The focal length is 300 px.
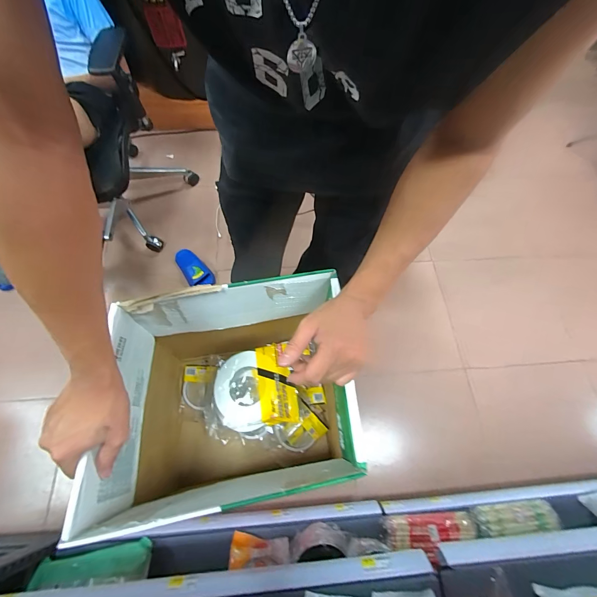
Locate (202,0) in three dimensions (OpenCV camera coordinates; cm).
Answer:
(-7.2, -22.4, 22.6)

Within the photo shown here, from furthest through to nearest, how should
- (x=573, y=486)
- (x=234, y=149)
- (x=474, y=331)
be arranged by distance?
(x=474, y=331) → (x=573, y=486) → (x=234, y=149)

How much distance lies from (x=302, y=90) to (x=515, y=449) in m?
1.688

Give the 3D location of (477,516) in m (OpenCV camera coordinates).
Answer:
(0.498, 0.609, 0.836)

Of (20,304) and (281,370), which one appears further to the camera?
(20,304)

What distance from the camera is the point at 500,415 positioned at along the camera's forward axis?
151.8 centimetres

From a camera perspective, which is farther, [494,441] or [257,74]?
[494,441]

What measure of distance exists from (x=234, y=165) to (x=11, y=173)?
354 millimetres

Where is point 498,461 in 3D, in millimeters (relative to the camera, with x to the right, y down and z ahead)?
(872, 710, 1311)

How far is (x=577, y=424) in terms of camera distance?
131.2cm

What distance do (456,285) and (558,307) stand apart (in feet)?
1.829

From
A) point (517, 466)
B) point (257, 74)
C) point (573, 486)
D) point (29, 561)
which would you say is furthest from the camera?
point (517, 466)

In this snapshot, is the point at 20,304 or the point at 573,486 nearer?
the point at 573,486

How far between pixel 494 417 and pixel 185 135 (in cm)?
227.7

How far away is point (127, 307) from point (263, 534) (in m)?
0.767

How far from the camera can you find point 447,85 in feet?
0.750

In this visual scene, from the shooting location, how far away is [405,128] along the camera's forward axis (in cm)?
44.7

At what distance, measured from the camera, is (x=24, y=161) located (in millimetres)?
206

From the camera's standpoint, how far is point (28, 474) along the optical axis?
1004 mm

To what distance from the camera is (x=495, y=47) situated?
0.629 ft

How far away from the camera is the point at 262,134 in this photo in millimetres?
499

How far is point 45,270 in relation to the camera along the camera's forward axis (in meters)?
0.244

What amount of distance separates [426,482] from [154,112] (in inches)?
82.83
